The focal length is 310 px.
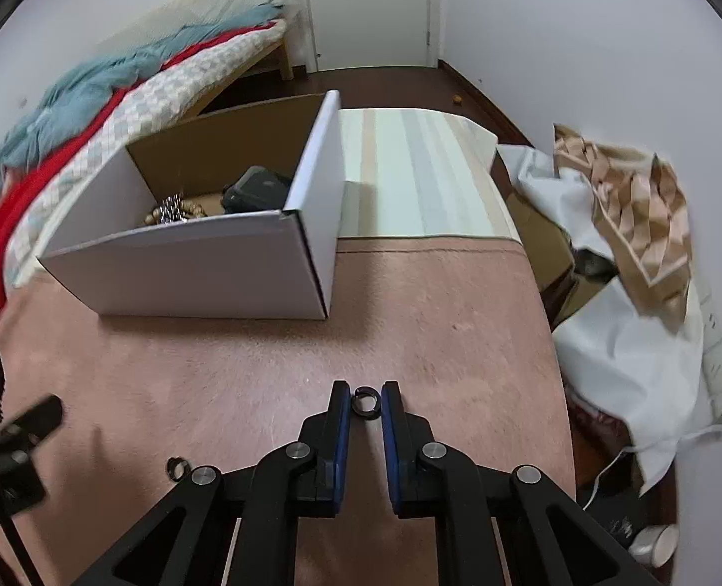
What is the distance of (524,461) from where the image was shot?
106 millimetres

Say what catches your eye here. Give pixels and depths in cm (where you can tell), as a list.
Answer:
- small dark ring [366,401]
- bead bracelet [168,215]
- striped cloth [417,173]: 21.8 cm
- pink table cloth [442,332]: 14.4 cm
- patterned bag [637,213]
- black case [257,195]: 11.0 cm

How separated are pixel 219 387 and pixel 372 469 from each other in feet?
0.269

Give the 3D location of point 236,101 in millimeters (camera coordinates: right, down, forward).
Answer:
(-780, -1220, 1559)

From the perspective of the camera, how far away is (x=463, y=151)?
0.779 feet

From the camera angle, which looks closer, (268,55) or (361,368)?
(361,368)

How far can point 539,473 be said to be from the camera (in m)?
0.059

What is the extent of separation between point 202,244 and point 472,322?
0.417 feet

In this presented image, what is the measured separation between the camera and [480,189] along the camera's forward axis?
206mm

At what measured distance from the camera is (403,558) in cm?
8.8

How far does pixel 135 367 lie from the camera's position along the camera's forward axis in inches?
5.57

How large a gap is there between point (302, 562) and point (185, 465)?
70mm

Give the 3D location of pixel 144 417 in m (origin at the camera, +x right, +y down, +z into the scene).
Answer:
(-0.117, 0.064, 0.125)

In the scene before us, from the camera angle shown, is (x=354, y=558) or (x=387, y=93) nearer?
(x=354, y=558)

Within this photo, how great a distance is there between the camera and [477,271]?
164mm

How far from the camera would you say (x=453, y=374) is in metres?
0.132

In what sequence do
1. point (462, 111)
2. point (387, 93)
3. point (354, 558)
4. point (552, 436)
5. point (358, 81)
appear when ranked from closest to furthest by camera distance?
point (354, 558)
point (552, 436)
point (462, 111)
point (387, 93)
point (358, 81)

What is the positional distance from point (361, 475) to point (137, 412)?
12.4 cm
